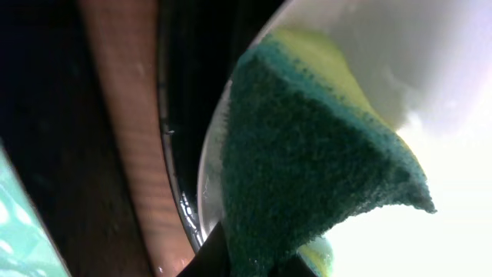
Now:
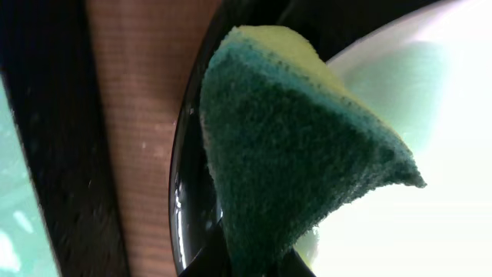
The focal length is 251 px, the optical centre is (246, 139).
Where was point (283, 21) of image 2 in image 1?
moved
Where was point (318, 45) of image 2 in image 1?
moved
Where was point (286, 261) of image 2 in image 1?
on the gripper
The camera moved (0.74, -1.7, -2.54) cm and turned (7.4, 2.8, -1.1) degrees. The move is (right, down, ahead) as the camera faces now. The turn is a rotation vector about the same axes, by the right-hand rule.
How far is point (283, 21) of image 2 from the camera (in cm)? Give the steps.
Match in image 1: it moved, so can't triangulate
Depth ≈ 8.2 cm
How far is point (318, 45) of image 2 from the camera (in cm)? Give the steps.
Match in image 1: it moved, so can't triangulate
Depth ≈ 8.4 cm
